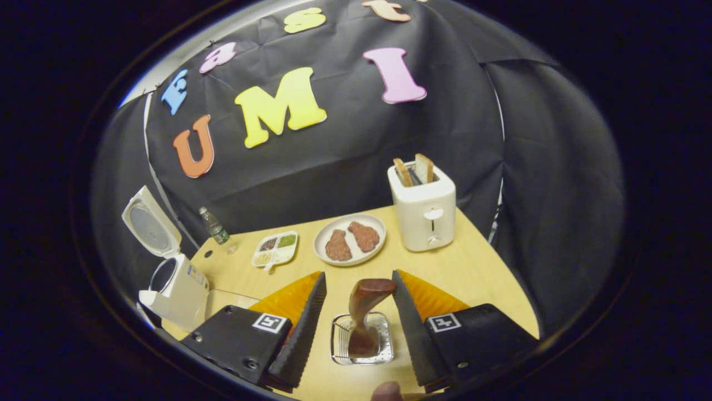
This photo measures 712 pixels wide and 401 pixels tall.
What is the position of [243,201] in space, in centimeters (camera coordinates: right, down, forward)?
(-51.8, -1.0, 70.6)

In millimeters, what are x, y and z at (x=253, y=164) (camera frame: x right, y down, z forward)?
(-431, -188, 646)

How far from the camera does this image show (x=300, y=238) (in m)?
0.565

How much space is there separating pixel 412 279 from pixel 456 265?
0.262 meters

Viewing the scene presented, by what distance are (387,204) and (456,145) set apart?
0.414 meters

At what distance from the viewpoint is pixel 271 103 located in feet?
1.823

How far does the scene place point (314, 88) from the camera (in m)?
0.542

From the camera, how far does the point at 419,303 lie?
0.292 ft

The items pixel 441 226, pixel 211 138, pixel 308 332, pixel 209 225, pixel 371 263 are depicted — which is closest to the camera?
pixel 308 332

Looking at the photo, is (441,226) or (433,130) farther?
(433,130)

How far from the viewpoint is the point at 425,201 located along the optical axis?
1.034 feet

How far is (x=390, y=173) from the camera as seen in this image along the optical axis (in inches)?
18.42

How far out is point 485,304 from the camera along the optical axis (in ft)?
0.212

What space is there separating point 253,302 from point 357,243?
0.338 metres

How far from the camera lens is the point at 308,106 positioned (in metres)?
0.572

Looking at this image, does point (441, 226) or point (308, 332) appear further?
point (441, 226)

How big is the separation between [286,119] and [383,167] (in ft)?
1.446

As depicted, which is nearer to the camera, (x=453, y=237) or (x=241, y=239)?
(x=453, y=237)

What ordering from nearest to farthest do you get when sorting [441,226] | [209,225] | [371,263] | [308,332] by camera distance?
1. [308,332]
2. [441,226]
3. [371,263]
4. [209,225]

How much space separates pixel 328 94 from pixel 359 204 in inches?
20.15

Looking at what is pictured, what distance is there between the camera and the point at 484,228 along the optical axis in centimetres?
81.9

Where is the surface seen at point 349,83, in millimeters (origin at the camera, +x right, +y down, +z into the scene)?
(-30, -513, 536)

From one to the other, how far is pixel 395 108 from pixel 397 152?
7.76 inches
